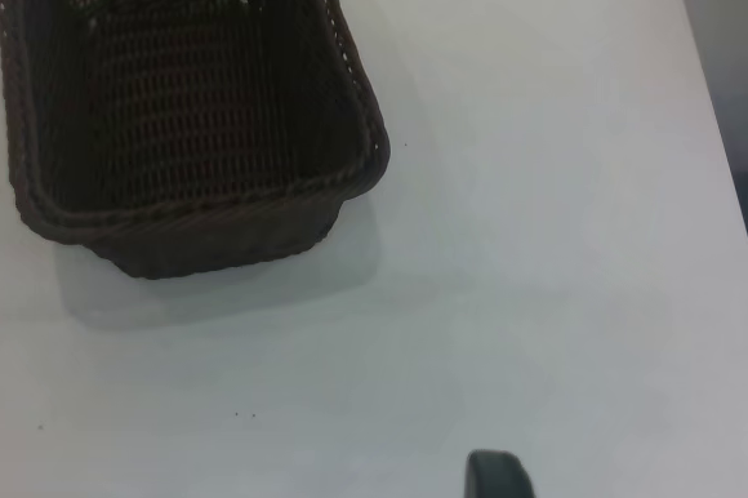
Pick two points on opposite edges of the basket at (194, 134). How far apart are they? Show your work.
Real size ≈ 18.9 cm
Edge pixels: (9, 137), (386, 137)
Size in pixels = 386 − 9 = 377 px
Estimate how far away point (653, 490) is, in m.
0.447
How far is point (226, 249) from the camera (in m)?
0.448
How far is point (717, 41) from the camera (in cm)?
66.1
